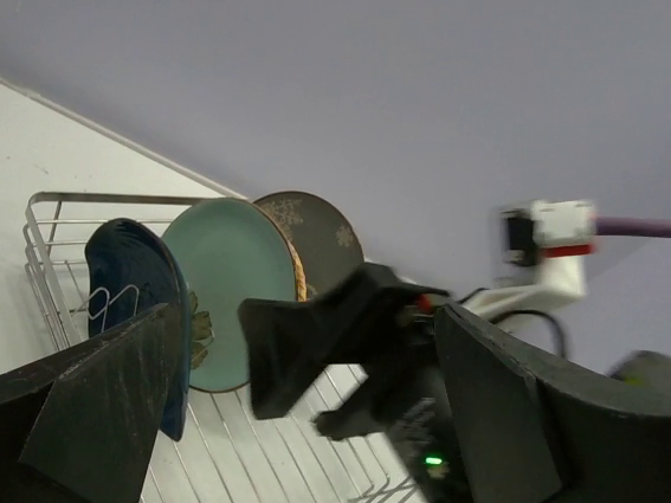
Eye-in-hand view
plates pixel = [233, 279]
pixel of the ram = Can't see any ram.
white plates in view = False.
